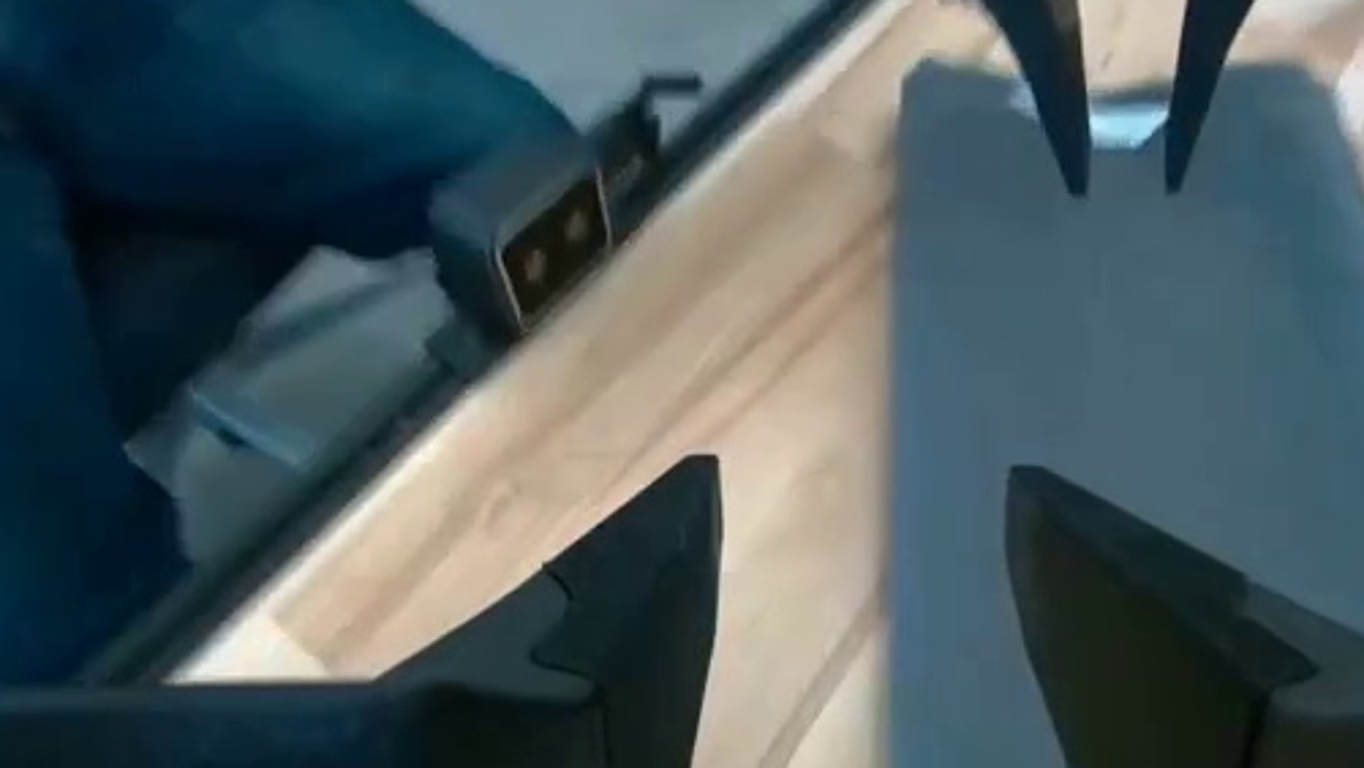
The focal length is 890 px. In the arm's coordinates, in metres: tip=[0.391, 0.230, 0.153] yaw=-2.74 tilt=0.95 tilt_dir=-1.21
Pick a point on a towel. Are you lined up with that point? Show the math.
Towel: pixel (1163, 401)
Spot straight below the gripper: (789, 736)
Offset right in the image: about 0.118 m
Offset up in the image: about 0.098 m
Image right, in the arm's axes = (cos(yaw), sin(yaw)) = (cos(-2.74), sin(-2.74)) = (-0.920, -0.391)
Image up, in the arm's axes = (-sin(yaw), cos(yaw)) = (0.391, -0.920)
Move = offset right * image right + offset up * image up = 0.118 * (-0.920, -0.391) + 0.098 * (0.391, -0.920) = (-0.070, -0.136) m
New position = tip + move = (0.391, 0.230) + (-0.070, -0.136) = (0.321, 0.094) m
Distance to move = sqrt((-0.070)^2 + (-0.136)^2) = 0.153 m
Lined up (within 0.02 m)? 0.153 >= 0.02, so no
